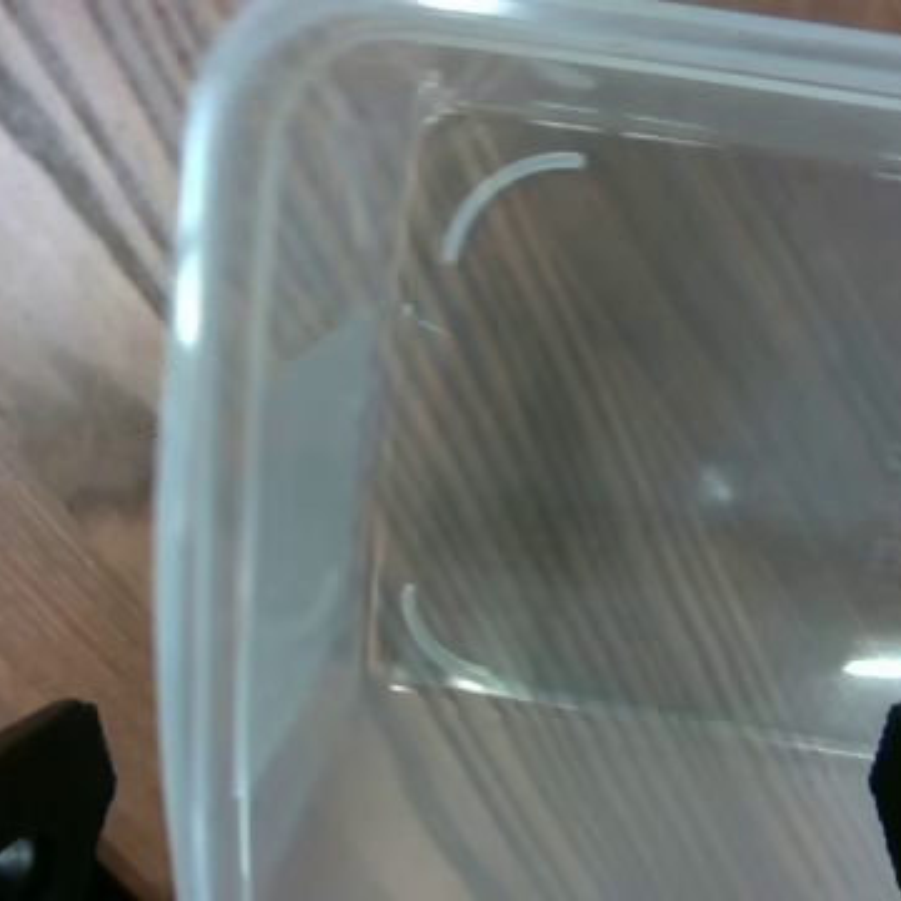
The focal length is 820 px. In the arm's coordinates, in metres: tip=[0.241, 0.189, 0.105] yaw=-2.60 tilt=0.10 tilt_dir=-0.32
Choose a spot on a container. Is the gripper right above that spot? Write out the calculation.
Container: pixel (734, 399)
Where the gripper would land: (529, 412)
Gap right in the picture: about 0.051 m
Gap up in the picture: about 0.005 m
Picture right, in the arm's axes = (cos(yaw), sin(yaw)) = (cos(-2.60), sin(-2.60)) = (-0.857, -0.516)
Picture up, in the arm's axes = (-sin(yaw), cos(yaw)) = (0.516, -0.857)
Move = gap right * picture right + gap up * picture up = 0.051 * (-0.857, -0.516) + 0.005 * (0.516, -0.857) = (-0.041, -0.031) m
New position = tip + move = (0.241, 0.189) + (-0.041, -0.031) = (0.200, 0.158) m
Length of the move = sqrt((-0.041)^2 + (-0.031)^2) = 0.051 m
Lined up (within 0.02 m)? 0.051 >= 0.02, so no
